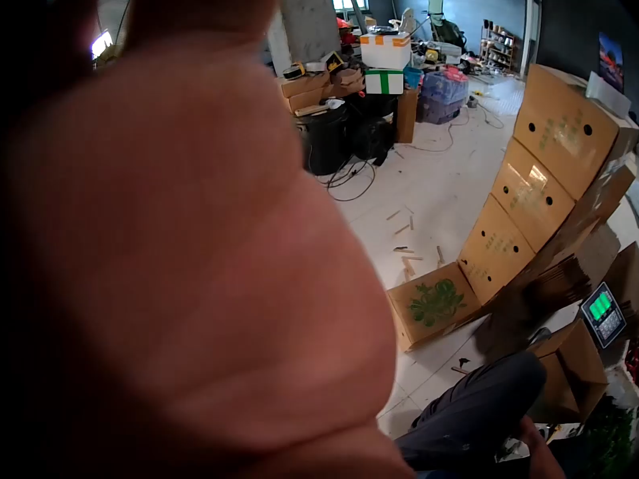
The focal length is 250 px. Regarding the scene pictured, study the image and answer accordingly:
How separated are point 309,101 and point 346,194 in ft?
1.77

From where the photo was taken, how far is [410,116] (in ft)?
4.34

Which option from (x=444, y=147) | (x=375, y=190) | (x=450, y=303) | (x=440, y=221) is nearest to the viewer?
(x=450, y=303)

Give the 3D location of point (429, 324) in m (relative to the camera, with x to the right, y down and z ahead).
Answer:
(0.345, 0.270, 0.686)

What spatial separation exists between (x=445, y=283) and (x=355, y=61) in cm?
120.2

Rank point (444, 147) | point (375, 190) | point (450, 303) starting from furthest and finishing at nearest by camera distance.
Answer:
point (444, 147) > point (375, 190) > point (450, 303)

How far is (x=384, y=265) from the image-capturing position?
1.03 m

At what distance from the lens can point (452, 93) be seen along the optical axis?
4.332 ft

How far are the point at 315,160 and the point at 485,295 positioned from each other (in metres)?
1.09

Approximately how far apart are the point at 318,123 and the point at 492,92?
7.270 ft

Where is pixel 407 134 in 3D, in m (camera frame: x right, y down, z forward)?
(0.572, -0.698, 1.444)

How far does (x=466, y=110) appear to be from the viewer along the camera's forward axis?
1602mm

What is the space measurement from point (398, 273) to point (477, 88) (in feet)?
7.91

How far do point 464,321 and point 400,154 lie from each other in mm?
1091

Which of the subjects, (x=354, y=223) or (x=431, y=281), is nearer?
(x=431, y=281)

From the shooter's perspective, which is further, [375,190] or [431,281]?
[375,190]

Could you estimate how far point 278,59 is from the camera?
1.19 metres

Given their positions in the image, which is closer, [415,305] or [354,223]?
[415,305]

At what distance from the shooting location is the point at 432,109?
1.50 meters

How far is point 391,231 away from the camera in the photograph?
1.13 meters

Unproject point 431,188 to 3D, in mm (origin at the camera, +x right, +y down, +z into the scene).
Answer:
(613, -285, 1235)

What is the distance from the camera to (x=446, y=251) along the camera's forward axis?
3.267ft

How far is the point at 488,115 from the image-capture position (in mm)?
1549
